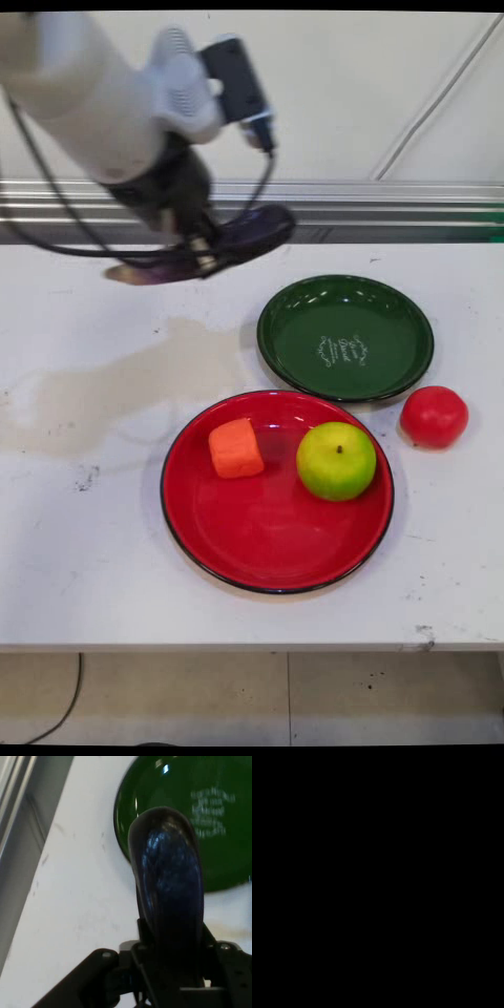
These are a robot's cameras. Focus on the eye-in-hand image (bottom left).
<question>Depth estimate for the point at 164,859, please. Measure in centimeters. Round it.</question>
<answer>15 cm</answer>
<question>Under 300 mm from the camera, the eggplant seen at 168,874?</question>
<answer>Yes</answer>
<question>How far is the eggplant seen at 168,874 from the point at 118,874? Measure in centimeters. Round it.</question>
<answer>29 cm</answer>
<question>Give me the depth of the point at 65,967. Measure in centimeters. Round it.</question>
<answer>44 cm</answer>
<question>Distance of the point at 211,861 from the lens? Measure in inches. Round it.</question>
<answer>16 in</answer>
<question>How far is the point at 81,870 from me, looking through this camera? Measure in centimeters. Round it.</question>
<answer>46 cm</answer>
